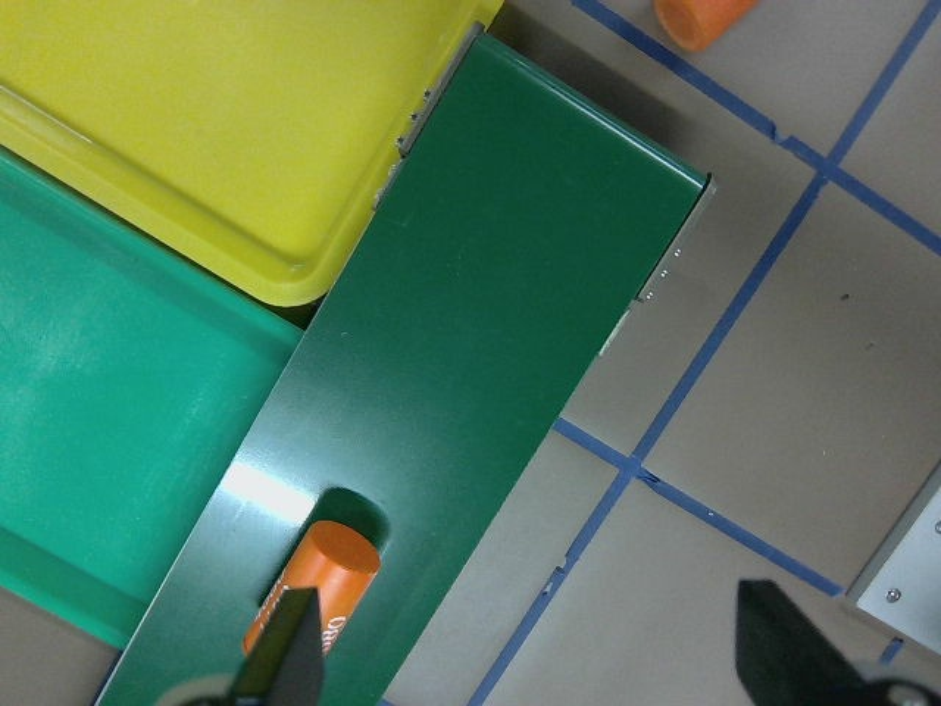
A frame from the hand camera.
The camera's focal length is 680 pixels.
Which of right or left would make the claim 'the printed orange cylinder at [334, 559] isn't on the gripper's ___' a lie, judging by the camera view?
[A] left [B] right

A

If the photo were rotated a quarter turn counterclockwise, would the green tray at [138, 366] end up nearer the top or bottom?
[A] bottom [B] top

A

